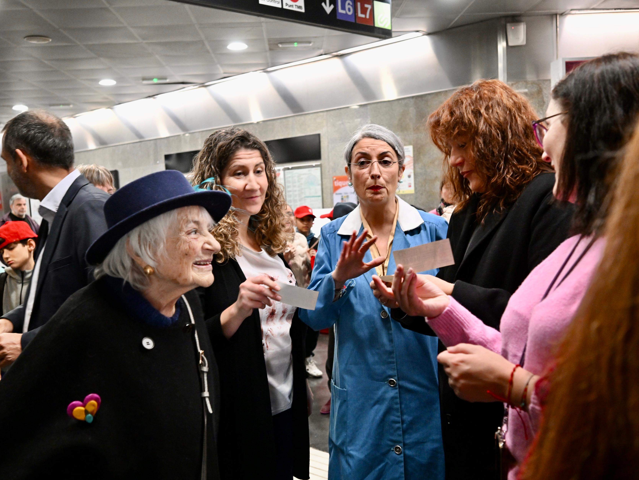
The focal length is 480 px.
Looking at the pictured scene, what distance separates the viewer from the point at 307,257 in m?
2.68

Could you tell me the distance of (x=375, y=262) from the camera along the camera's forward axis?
1.79m

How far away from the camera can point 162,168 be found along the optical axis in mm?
11351

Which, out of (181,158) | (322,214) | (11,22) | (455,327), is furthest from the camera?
(181,158)

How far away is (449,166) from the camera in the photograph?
81.3 inches

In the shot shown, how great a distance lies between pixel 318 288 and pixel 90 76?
8599 mm

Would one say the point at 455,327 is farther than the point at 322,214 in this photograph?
No

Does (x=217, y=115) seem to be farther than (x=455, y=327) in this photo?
Yes

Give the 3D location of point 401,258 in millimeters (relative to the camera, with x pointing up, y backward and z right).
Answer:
(-64, -1612, 276)

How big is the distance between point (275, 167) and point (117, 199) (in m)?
1.45

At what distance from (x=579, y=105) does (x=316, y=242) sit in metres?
4.73

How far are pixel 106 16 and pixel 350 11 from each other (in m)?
3.60

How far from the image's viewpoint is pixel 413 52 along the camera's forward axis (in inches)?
306

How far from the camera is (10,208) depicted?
42.2ft

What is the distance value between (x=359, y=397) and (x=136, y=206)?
4.05 ft

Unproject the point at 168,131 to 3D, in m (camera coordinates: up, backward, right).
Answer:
(2.51, -11.14, -3.50)

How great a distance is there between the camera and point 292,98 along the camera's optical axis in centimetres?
928

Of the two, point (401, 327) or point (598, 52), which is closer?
point (401, 327)

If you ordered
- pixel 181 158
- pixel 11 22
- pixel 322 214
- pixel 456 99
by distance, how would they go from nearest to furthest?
pixel 456 99
pixel 11 22
pixel 322 214
pixel 181 158

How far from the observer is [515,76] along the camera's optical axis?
698 cm

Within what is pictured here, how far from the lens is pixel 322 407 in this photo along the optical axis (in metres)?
4.67

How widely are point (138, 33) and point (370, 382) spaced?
6.54m

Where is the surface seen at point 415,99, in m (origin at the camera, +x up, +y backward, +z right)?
(2.32, -7.92, 1.59)
